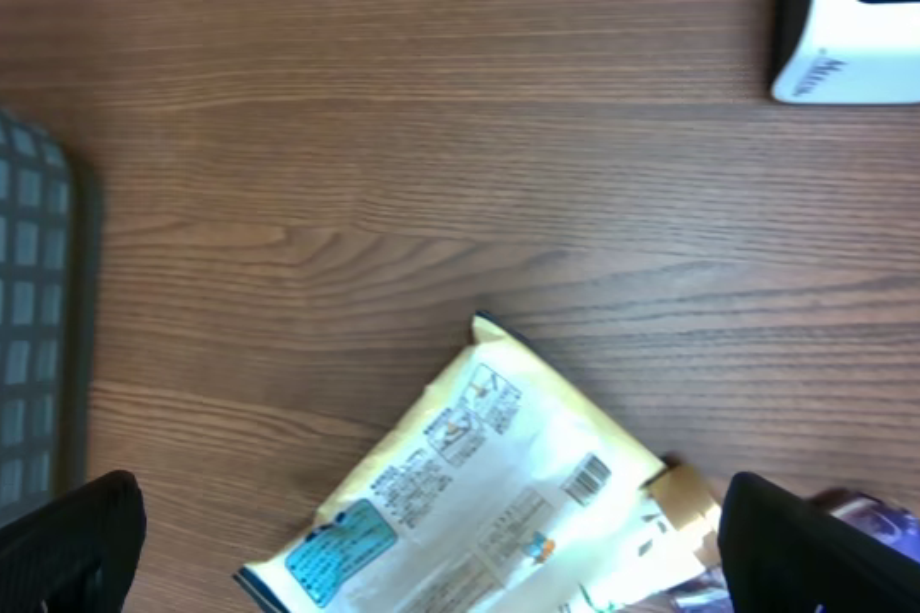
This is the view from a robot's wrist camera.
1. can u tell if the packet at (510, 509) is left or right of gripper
I'd say right.
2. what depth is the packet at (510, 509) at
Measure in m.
About 0.302 m.
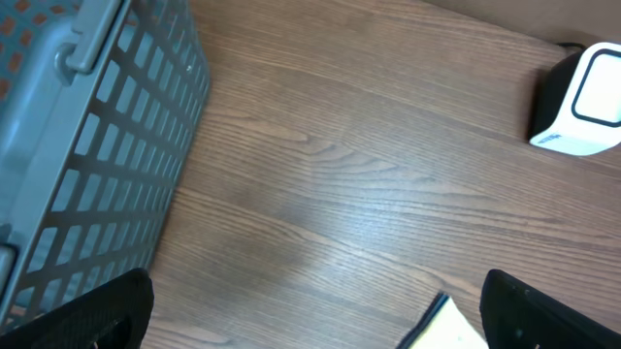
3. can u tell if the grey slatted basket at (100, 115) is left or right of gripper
I'd say left.
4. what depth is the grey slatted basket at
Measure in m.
About 0.200 m.
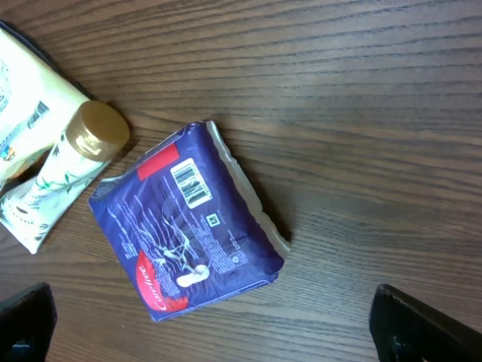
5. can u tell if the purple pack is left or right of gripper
I'd say left.
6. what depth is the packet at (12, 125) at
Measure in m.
About 0.313 m.
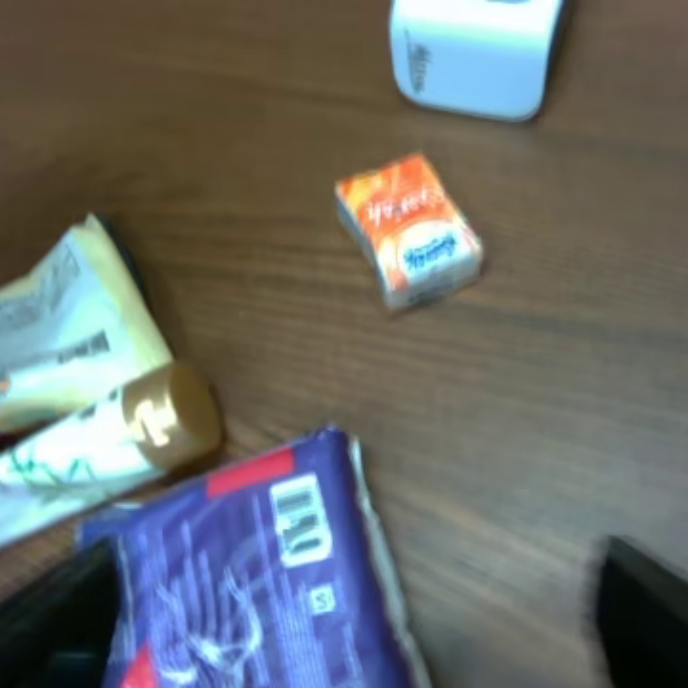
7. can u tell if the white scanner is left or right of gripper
I'd say right.
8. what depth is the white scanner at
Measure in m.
About 0.328 m.
